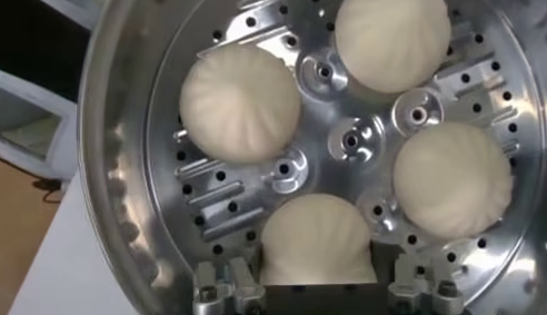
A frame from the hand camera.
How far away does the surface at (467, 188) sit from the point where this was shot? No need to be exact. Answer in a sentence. The camera is separated from the surface at (467, 188) by 20 centimeters.
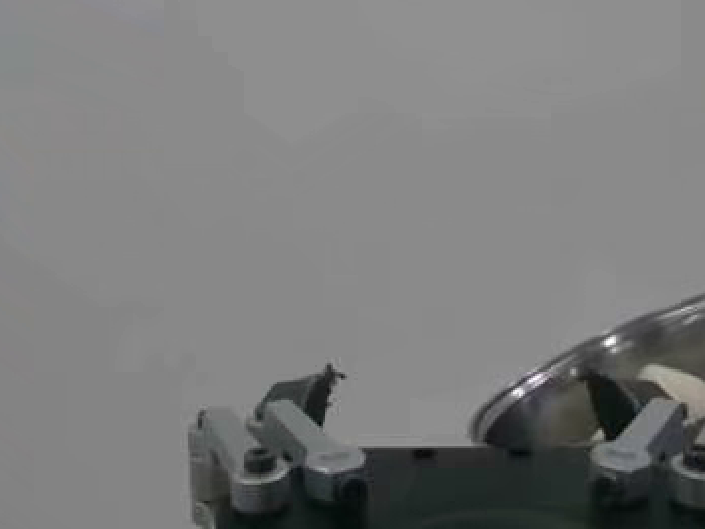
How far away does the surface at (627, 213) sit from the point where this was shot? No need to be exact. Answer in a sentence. The camera is separated from the surface at (627, 213) by 75 centimeters.
